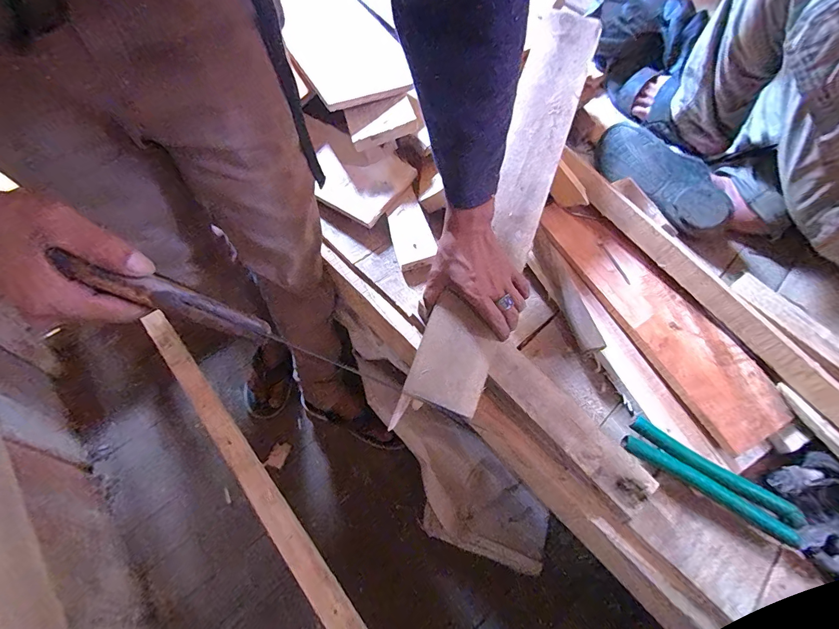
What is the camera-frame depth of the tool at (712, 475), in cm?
46.2
